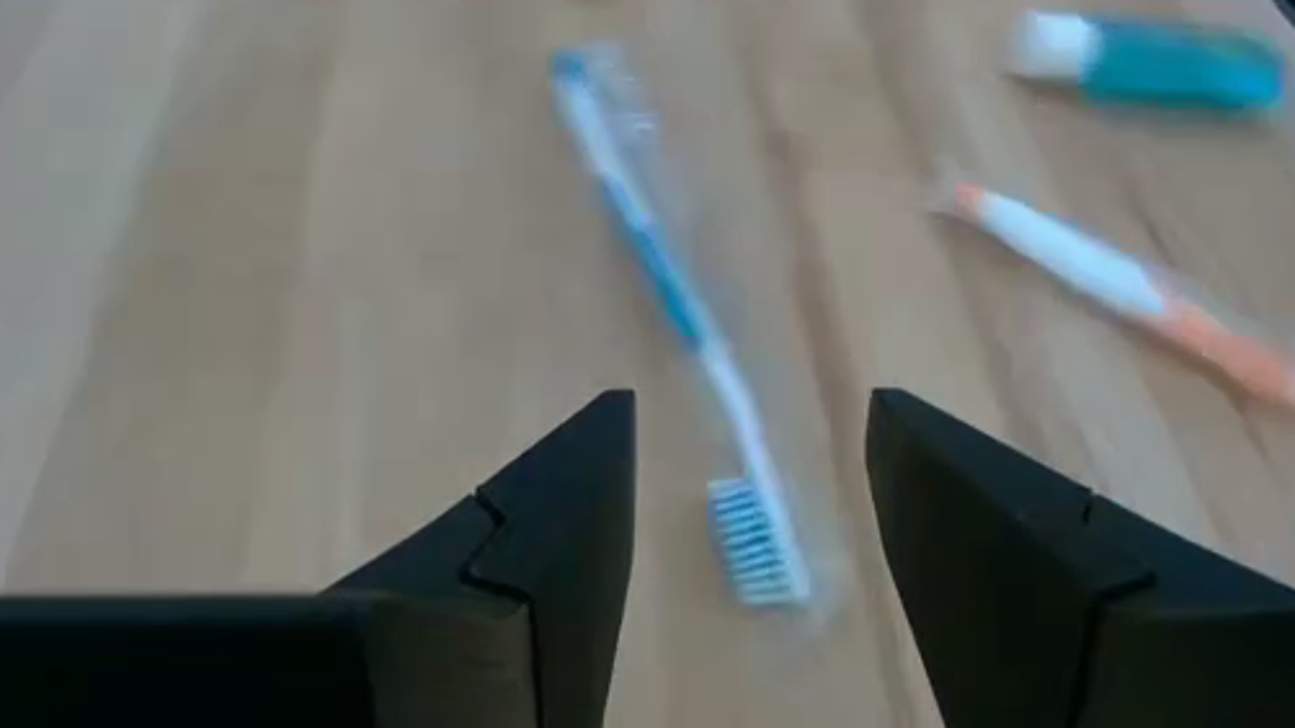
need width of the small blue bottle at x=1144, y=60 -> Around 2.8 centimeters across.
